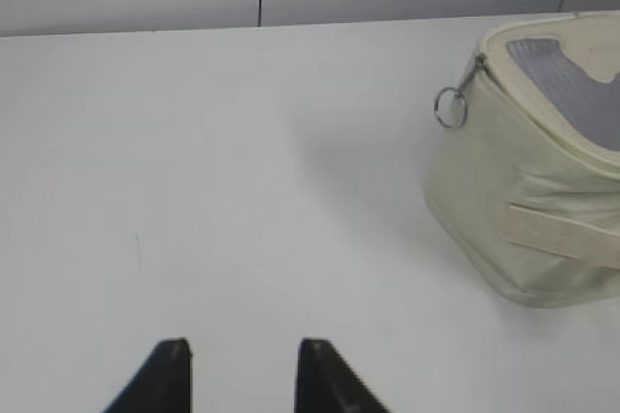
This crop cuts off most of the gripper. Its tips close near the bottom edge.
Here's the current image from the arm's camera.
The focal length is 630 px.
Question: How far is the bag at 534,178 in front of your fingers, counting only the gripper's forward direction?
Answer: approximately 25.0cm

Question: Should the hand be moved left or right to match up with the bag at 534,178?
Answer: right

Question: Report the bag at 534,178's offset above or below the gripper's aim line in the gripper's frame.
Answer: 3.9cm down

